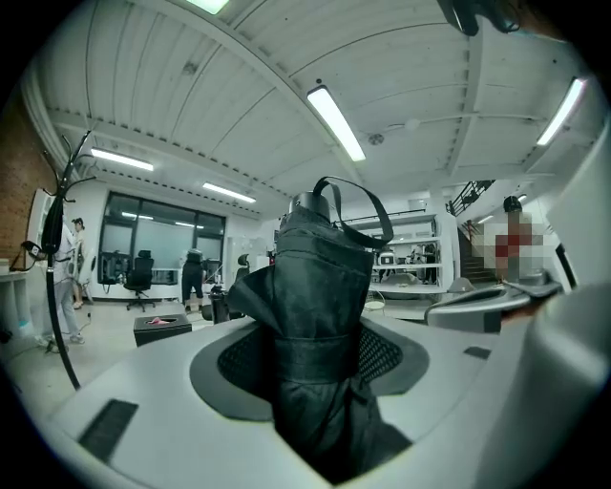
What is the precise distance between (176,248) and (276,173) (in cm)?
325.2

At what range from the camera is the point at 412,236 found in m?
6.709

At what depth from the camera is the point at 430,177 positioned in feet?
7.454

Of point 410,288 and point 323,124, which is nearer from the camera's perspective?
point 323,124

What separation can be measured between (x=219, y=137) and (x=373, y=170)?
2824 millimetres

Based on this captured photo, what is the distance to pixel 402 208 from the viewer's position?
285.70 inches

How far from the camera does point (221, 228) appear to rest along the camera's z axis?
13.447ft

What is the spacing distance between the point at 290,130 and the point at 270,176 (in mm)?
1299

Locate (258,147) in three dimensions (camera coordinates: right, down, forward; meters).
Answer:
(-0.799, -1.555, 2.031)

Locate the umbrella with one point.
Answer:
(321, 278)

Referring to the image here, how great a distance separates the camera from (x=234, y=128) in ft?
5.196

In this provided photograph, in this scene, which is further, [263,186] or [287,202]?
[287,202]

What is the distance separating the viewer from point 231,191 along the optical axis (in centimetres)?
276.7

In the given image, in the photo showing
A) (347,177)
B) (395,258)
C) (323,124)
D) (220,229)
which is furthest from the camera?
(220,229)

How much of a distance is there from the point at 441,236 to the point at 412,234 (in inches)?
229.20

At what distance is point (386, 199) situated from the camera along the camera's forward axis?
263.51 inches

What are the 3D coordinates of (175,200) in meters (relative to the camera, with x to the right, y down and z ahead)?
(-3.468, -1.125, 2.915)

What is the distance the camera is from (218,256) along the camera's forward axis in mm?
3947
